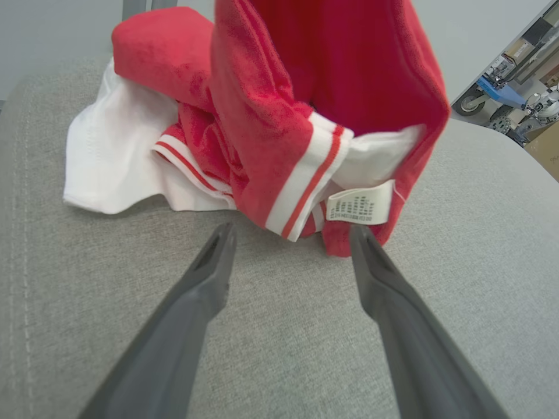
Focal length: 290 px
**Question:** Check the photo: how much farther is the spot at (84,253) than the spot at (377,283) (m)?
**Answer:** 0.064 m

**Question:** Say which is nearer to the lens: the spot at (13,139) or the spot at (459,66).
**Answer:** the spot at (13,139)

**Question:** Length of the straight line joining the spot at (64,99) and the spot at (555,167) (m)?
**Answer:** 1.837 m

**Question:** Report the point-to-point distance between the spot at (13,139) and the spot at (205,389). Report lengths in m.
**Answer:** 0.206 m

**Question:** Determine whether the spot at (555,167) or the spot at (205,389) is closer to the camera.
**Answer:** the spot at (205,389)

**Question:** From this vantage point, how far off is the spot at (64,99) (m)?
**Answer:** 0.200 m

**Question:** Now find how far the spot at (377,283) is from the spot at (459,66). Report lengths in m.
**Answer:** 1.010 m

